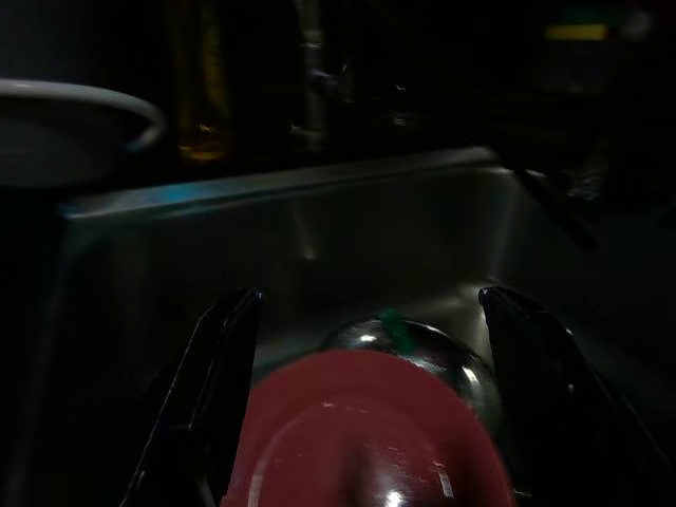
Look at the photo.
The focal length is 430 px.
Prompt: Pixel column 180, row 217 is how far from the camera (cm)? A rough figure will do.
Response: 38

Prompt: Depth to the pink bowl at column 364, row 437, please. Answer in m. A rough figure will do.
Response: 0.30

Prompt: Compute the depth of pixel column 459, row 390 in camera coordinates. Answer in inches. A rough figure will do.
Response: 15

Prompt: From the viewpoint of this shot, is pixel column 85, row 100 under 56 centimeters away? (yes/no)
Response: yes

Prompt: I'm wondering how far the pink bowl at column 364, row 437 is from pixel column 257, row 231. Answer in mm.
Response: 214

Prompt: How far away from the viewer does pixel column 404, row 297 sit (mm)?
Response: 526

